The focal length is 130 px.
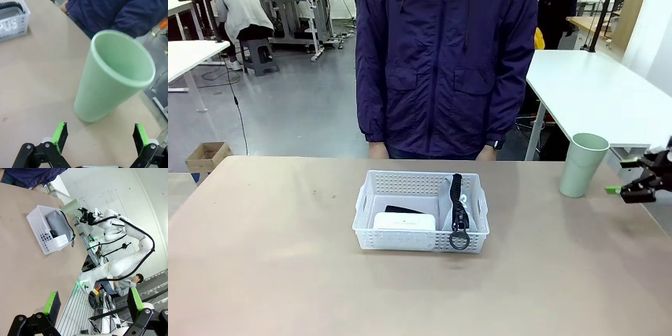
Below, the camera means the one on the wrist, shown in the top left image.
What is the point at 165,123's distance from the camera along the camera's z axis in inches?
48.23

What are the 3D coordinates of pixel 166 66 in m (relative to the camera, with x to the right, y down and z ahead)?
(1.438, -0.326, 1.876)

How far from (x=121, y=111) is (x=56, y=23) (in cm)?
36.4

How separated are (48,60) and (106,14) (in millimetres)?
277

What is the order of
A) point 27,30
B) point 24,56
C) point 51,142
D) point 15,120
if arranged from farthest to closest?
point 27,30 → point 24,56 → point 15,120 → point 51,142

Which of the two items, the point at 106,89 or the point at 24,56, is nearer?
the point at 106,89

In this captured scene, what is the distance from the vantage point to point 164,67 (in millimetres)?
1826

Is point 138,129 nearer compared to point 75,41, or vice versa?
point 138,129

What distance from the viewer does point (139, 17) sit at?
345 millimetres

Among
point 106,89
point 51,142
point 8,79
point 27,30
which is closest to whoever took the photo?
point 51,142

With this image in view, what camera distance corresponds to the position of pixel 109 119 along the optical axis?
26.5 centimetres

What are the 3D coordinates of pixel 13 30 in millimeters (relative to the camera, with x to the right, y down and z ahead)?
(-209, -157, 311)

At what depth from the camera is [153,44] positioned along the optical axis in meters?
2.153

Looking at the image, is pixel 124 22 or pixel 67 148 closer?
pixel 67 148

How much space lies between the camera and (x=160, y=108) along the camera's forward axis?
1320 millimetres

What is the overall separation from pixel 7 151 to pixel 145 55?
0.902 feet

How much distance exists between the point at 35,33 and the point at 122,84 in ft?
1.140

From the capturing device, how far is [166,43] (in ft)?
8.176

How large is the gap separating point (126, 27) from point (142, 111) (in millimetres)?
273

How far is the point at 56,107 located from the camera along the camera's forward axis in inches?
9.87

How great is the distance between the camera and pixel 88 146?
0.223 metres

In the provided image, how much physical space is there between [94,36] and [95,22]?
1.187 feet

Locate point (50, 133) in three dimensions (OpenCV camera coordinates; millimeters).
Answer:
(-63, 92, 219)
